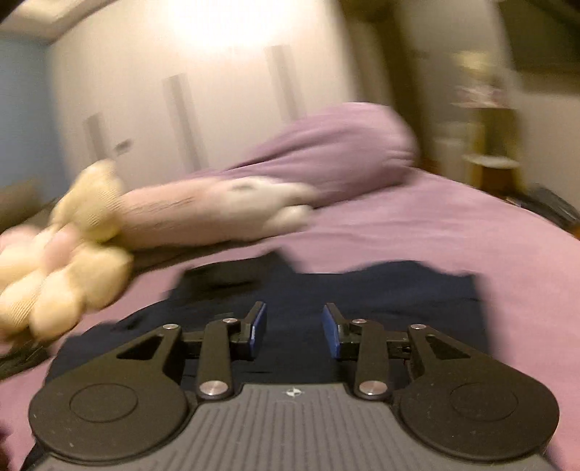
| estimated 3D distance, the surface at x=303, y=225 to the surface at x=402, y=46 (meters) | 3.26 |
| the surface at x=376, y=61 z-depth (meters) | 3.08 |
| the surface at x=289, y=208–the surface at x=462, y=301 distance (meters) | 0.41 |
